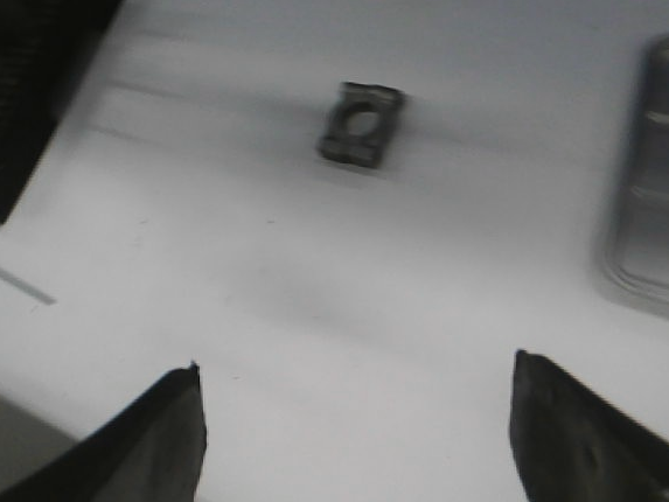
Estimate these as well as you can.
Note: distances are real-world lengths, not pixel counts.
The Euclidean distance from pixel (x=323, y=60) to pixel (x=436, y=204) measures 13.0 cm.
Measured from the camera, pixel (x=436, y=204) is 31.4 cm away.
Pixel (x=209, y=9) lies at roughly 41.3 cm from the camera.
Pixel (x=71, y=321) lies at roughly 36.1 cm from the camera.
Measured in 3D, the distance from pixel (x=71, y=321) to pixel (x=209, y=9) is 23.4 cm.
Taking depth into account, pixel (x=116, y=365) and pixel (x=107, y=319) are 3.1 cm apart.
